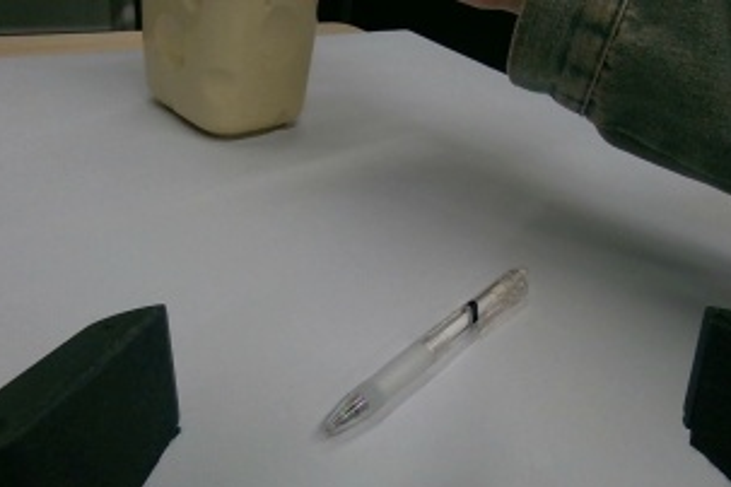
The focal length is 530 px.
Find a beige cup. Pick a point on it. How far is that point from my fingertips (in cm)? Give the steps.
Where the fingertips would meet: pixel (428, 324), depth ≈ 11.4 cm
Beige cup: pixel (227, 47), depth ≈ 28.5 cm
Forward = object depth − fingertip depth = 28.5 − 11.4 = 17.1 cm
Right of the fingertips ≈ -9.5 cm
Down from the fingertips ≈ -14.0 cm
Distance = √(forward² + right² + down²) = √(17.1² + (-9.5)² + (-14.0)²) = 24.1 cm
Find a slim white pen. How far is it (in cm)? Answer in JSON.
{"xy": [474, 317], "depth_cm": 23.3}
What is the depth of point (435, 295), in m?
0.26
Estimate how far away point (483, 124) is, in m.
0.45
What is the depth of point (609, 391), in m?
0.23
